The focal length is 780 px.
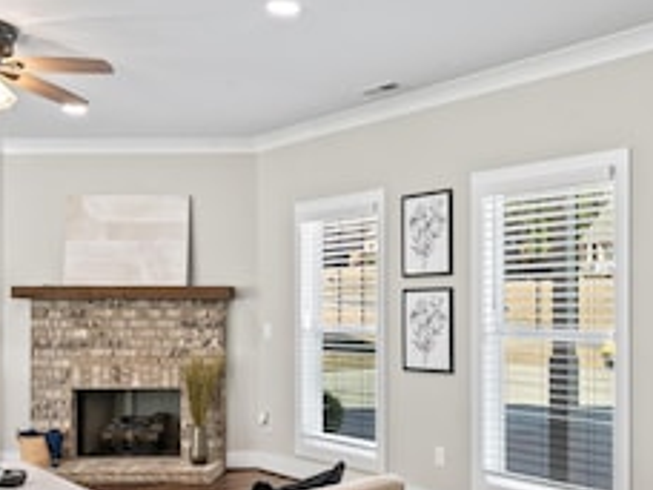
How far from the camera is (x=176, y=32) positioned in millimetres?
4075

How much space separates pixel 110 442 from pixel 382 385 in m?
2.65

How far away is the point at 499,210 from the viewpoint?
4.53 meters

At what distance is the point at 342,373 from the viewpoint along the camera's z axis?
5759 mm

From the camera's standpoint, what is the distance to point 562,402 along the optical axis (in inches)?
164

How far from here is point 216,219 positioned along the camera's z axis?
6.56 meters

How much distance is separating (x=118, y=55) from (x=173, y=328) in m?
2.63

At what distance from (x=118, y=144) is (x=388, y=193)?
8.26 feet

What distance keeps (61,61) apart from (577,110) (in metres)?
2.55

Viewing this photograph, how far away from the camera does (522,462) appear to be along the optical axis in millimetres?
4345

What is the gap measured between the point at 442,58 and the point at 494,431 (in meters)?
2.17

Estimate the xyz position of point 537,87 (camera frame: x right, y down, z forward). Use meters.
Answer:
(1.20, -0.87, 4.32)

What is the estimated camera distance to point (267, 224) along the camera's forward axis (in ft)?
20.9

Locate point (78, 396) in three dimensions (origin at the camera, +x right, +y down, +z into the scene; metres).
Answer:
(-2.00, 1.28, 6.61)

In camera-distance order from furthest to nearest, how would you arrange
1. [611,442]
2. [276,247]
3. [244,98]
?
[276,247], [244,98], [611,442]

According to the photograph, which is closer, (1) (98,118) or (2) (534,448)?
(2) (534,448)

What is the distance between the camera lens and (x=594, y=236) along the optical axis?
158 inches

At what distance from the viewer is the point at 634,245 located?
379 cm

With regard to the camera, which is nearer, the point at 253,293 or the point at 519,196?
the point at 519,196

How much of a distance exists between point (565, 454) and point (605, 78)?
2.03 meters

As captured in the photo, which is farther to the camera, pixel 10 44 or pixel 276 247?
pixel 276 247

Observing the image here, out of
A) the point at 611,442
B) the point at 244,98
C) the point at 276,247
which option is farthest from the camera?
the point at 276,247

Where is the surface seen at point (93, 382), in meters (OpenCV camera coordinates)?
(-1.84, 1.13, 6.47)
